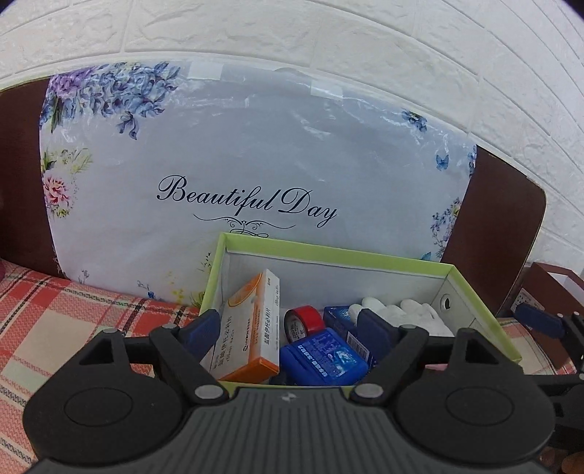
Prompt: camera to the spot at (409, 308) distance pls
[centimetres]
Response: roughly 29.7 cm

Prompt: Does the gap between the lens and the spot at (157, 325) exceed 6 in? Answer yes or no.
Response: yes

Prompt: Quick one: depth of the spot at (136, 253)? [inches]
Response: roughly 10.4 in

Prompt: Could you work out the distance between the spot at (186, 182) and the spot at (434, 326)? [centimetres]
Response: roughly 28.7 cm

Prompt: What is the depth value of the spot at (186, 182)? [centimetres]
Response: roughly 23.2 cm

